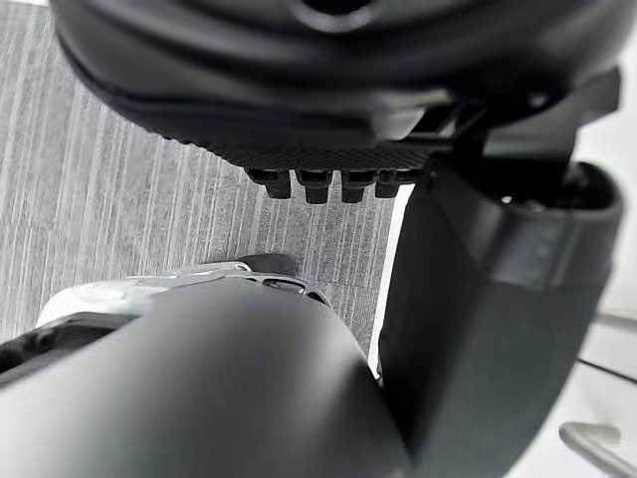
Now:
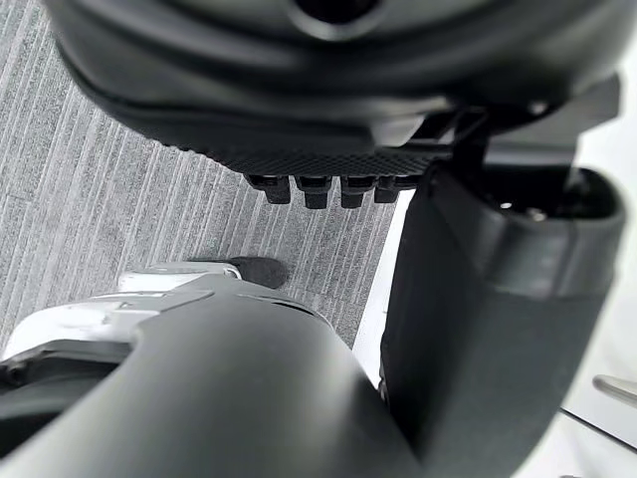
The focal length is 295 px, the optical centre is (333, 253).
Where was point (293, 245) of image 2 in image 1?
[298, 237]
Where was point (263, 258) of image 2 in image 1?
[270, 254]
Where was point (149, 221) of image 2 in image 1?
[159, 233]
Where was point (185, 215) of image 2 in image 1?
[191, 222]
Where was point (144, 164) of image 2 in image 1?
[148, 179]
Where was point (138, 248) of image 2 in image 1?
[153, 260]
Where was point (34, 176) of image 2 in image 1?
[51, 206]
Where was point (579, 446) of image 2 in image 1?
[599, 395]
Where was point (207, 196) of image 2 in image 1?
[209, 201]
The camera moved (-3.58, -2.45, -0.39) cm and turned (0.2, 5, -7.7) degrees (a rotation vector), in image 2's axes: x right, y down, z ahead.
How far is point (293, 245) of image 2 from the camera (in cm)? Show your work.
In image 1: (298, 237)
Lens distortion: small
Corrected for the turn = (298, 237) rotated by (-0.2, -5, 7.7) degrees = (274, 231)
Disparity in x = 274 - 293 = -19 px
Pixels from centre = 274 - 333 = -59 px
Depth = (focal length × move right - pixels from centre × move ahead) / disparity = (295 × (-3.58) - (-59) × (-0.39)) / (-19) = (-1056.1 - 23.01) / (-19) = -1079.11 / (-19) = 56.8 cm
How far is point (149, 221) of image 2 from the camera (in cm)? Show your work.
In image 1: (159, 233)
Lens distortion: small
Corrected for the turn = (159, 233) rotated by (-0.2, -5, 7.7) degrees = (127, 207)
Disparity in x = 127 - 149 = -22 px
Pixels from centre = 127 - 333 = -206 px
Depth = (focal length × move right - pixels from centre × move ahead) / disparity = (295 × (-3.58) - (-206) × (-0.39)) / (-22) = (-1056.1 - 80.34) / (-22) = -1136.44 / (-22) = 51.7 cm
